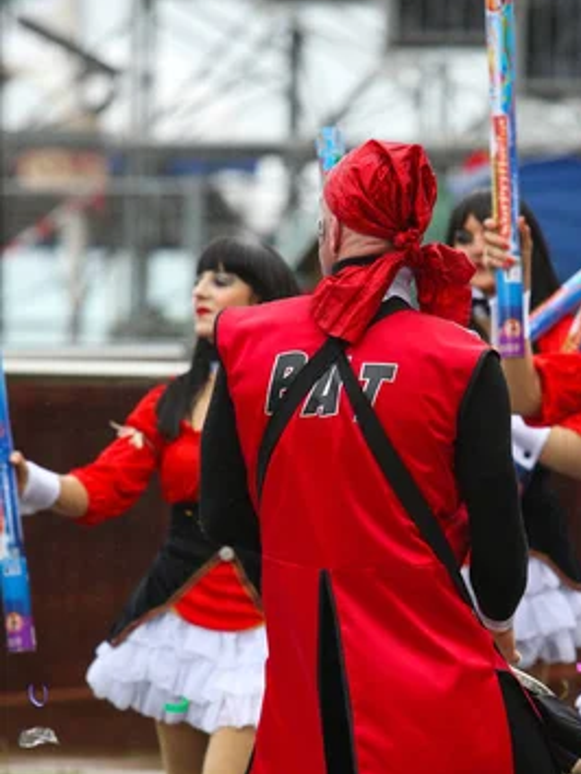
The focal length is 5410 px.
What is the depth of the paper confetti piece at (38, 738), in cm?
1308.6
